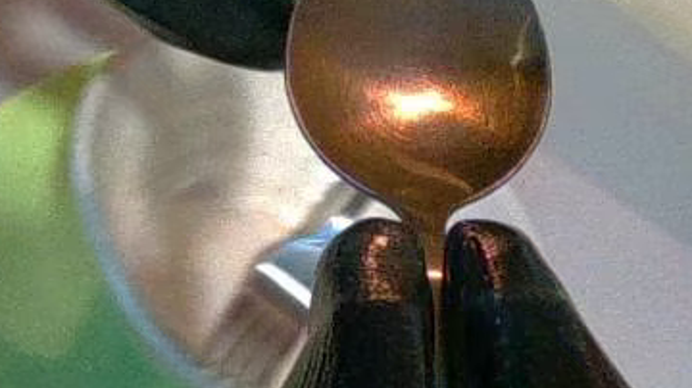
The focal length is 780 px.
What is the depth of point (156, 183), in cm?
23.2
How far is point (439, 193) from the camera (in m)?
0.117
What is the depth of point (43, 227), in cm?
23.1
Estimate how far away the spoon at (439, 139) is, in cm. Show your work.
True span ≈ 3.6 cm
Opposite edges: (353, 183), (549, 85)
Apparent span = √((549 - 353)² + (183 - 85)²) = 219 px
Depth = focal length · true span / apparent span = 780 · 3.6 / 219 = 12.8 cm
